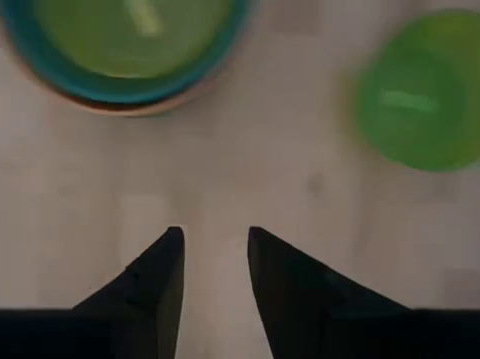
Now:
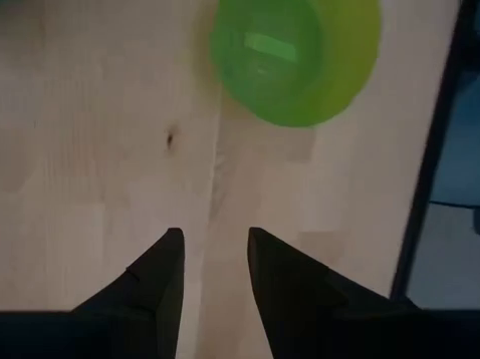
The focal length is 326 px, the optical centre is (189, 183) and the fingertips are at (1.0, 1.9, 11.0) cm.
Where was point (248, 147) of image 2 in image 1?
[389, 192]
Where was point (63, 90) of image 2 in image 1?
[229, 154]
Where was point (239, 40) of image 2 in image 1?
[377, 100]
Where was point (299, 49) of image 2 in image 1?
[435, 101]
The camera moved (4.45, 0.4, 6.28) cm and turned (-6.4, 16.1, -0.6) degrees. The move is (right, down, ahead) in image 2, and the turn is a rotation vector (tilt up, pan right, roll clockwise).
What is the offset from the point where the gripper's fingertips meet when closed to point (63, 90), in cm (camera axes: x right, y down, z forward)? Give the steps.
Match in image 1: (229, 154)
Lens distortion: small
Without the rotation = (229, 154) rotated by (6.4, -16.1, 0.6) degrees = (137, 116)
Parallax in x = 137 - 63 = 74 px
Pixels from centre = 137 - 189 = -52 px
Depth = (focal length × move right - pixels from centre × move ahead) / parallax = (326 × 4.45 - (-52) × 6.28) / 74 = (1450.7 - (-326.56)) / 74 = 1777.26 / 74 = 24.0 cm
Right of the camera = (x - centre x) × depth / focal length = (63 - 189) × 24.0 / 326 = -9.3 cm
Down from the camera = (y - centre y) × depth / focal length = (90 - 183) × 24.0 / 326 = -6.8 cm
Offset = (right, down, depth) - fingertips = (-9.3, -6.8, 24.0) - (1.0, 1.9, 11.0) = (-10.3, -8.7, 13.0) cm
Is that point where the fingertips would close? no
